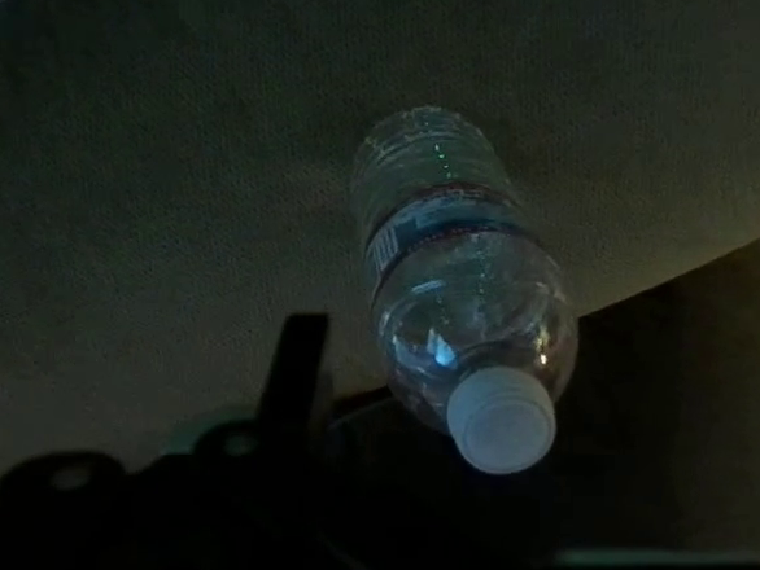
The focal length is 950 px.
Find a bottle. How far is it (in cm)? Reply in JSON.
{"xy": [474, 315], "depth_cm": 27.1}
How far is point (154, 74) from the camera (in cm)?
42.8
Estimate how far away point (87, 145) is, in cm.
43.2
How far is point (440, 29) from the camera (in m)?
0.420
